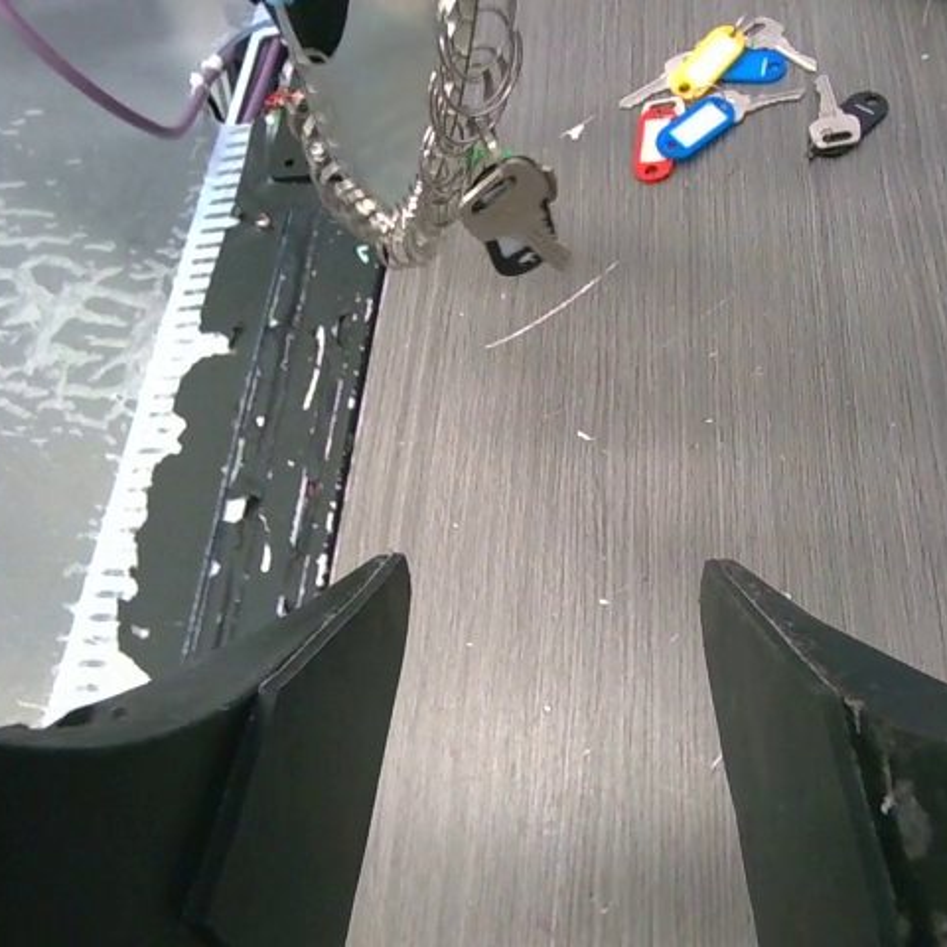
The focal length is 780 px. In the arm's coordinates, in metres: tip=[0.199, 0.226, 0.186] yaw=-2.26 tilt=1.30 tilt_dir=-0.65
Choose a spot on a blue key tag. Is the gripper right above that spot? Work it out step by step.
Blue key tag: at (713, 113)
Going straight down, the gripper lands at: (619, 709)
Error right in the picture ≈ 0.061 m
Error up in the picture ≈ 0.303 m
Picture right, in the arm's axes = (cos(yaw), sin(yaw)) = (cos(-2.26), sin(-2.26)) = (-0.636, -0.772)
Picture up, in the arm's axes = (-sin(yaw), cos(yaw)) = (0.772, -0.636)
Move = error right × picture right + error up × picture up = 0.061 × (-0.636, -0.772) + 0.303 × (0.772, -0.636) = (0.195, -0.240) m
Target = tip + move = (0.199, 0.226) + (0.195, -0.240) = (0.394, -0.014) m
Length of the move = √(0.195² + (-0.240)²) = 0.309 m
Lined up (within 0.02 m)? 0.309 ≥ 0.02, so no
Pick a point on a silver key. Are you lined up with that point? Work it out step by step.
Silver key: at (835, 129)
Going straight down, the gripper lands at: (619, 709)
Error right in the picture ≈ 0.122 m
Error up in the picture ≈ 0.282 m
Picture right, in the arm's axes = (cos(yaw), sin(yaw)) = (cos(-2.26), sin(-2.26)) = (-0.636, -0.772)
Picture up, in the arm's axes = (-sin(yaw), cos(yaw)) = (0.772, -0.636)
Move = error right × picture right + error up × picture up = 0.122 × (-0.636, -0.772) + 0.282 × (0.772, -0.636) = (0.140, -0.274) m
Target = tip + move = (0.199, 0.226) + (0.140, -0.274) = (0.339, -0.048) m
Length of the move = √(0.140² + (-0.274)²) = 0.308 m
Lined up (within 0.02 m)? 0.308 ≥ 0.02, so no
